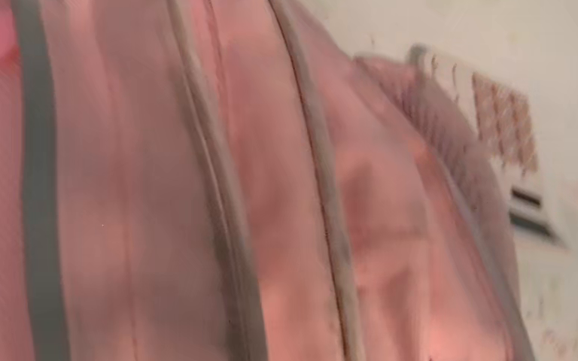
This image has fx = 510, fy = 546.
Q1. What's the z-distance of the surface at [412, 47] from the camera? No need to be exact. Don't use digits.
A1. Forty-five centimetres.

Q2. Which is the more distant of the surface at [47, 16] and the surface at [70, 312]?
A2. The surface at [47, 16].

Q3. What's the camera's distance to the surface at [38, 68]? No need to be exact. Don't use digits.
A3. Fourteen centimetres.

